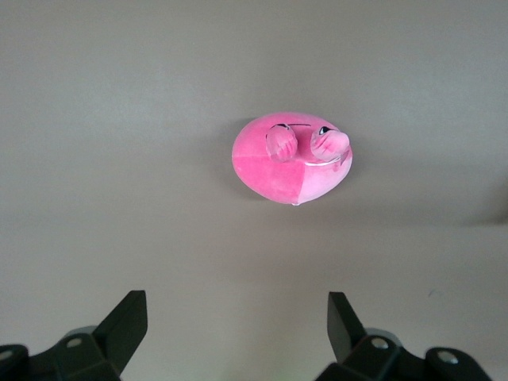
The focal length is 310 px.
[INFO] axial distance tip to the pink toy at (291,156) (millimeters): 237
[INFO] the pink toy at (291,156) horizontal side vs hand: right
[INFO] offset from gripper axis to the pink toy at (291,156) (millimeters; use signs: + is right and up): (55, 89)
